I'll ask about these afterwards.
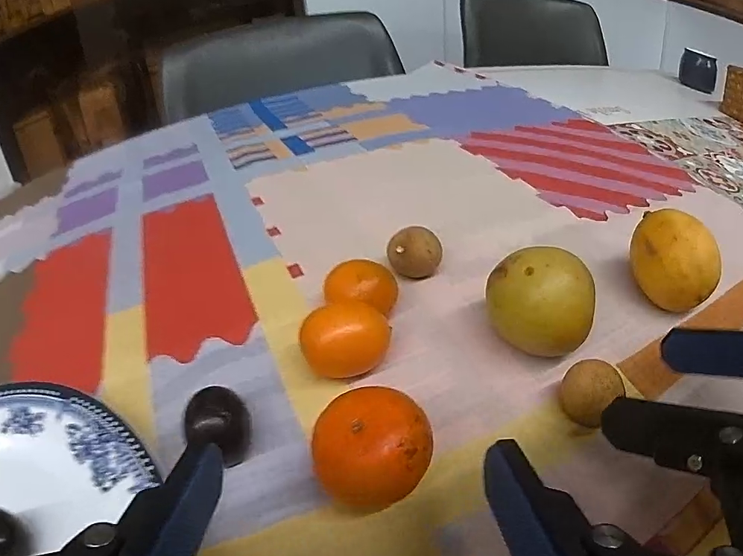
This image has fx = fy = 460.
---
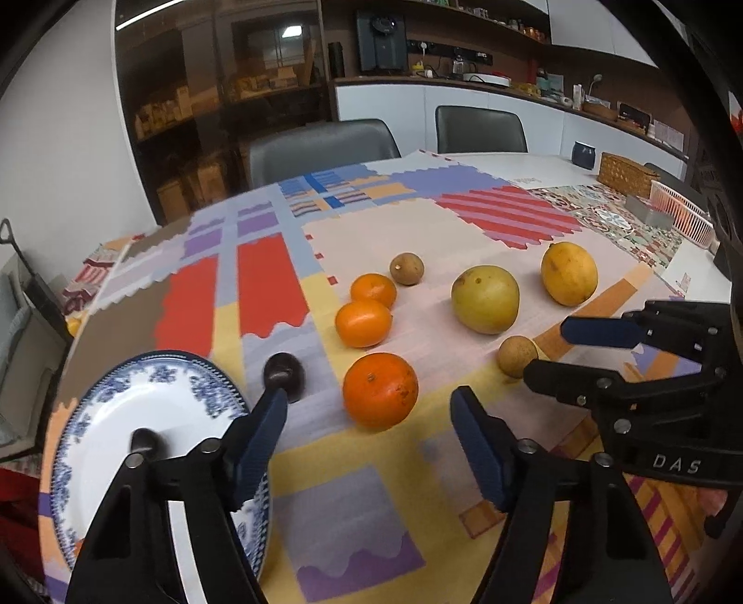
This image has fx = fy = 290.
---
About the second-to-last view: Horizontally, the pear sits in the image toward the right.
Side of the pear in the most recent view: right.
